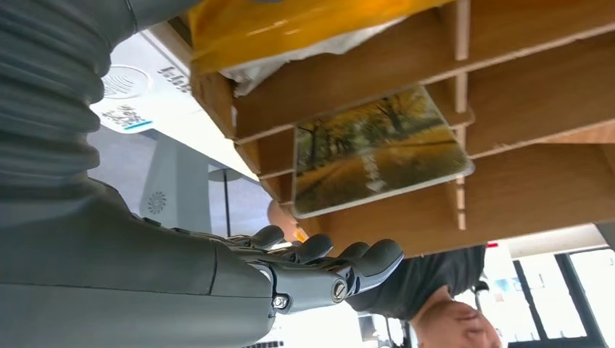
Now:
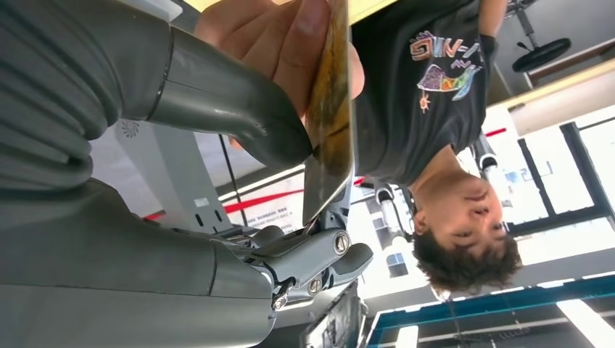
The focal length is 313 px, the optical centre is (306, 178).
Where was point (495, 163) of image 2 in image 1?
[487, 287]
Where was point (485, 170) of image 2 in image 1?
[477, 293]
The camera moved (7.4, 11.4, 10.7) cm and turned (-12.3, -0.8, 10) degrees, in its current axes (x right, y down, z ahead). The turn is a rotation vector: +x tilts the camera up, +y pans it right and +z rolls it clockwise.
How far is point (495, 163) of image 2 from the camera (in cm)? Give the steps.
Same point in image 1: (487, 287)
Lens distortion: small
Without the rotation = (487, 287) rotated by (12.3, 0.8, -10) degrees = (496, 185)
Shift in y = 185 - 163 = 22 px
Pixels from centre = 185 - 178 = 7 px
Depth = (focal length · move down - pixels from centre · move ahead) / shift = (313 · 11.4 - 7 · 10.7) / 22 = (3568.2 - 74.9) / 22 = 3493.3 / 22 = 158.8 cm
